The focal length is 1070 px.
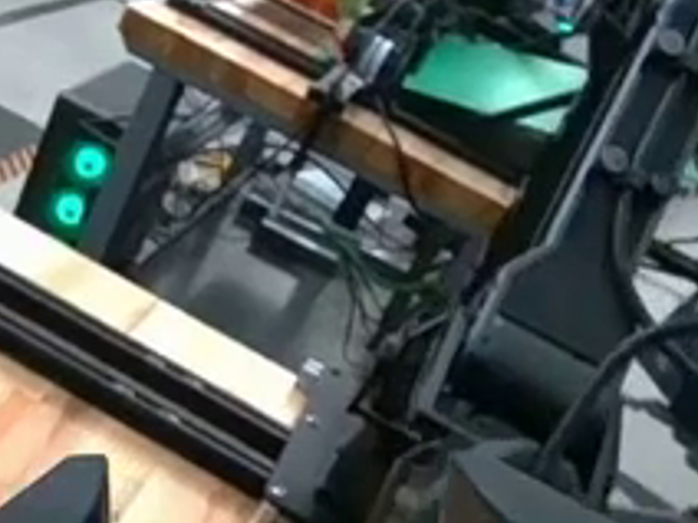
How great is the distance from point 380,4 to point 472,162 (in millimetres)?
335

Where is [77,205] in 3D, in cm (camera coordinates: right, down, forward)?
(-58.8, -12.1, 225.1)

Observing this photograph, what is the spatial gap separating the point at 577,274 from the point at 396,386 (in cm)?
23.7

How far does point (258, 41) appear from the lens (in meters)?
1.811

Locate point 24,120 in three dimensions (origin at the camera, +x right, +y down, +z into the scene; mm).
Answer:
(-1009, -441, 3230)

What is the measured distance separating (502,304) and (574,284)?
1.32 inches

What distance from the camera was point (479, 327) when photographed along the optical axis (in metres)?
0.440

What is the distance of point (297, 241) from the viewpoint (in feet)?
8.934

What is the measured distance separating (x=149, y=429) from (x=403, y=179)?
3.286 ft

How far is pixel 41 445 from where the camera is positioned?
2.137 ft

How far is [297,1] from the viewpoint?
2.047 metres

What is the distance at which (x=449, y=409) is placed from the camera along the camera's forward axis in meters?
0.428

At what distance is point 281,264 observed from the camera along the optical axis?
274.7cm

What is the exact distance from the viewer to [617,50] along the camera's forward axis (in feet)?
1.892

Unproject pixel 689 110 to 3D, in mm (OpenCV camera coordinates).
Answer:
(146, -65, 496)

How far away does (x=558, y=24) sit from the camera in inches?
75.67
